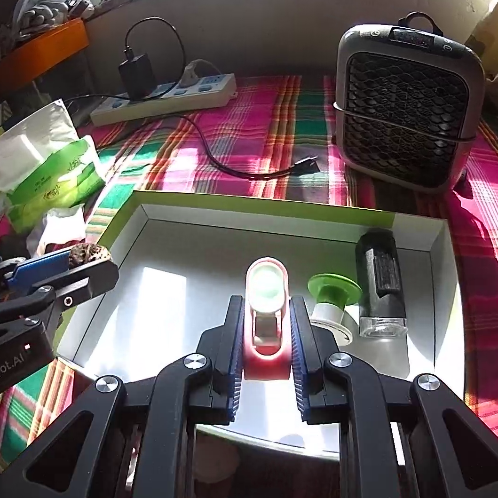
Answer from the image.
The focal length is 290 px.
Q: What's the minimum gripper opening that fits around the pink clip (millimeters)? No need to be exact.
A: roughly 17 mm
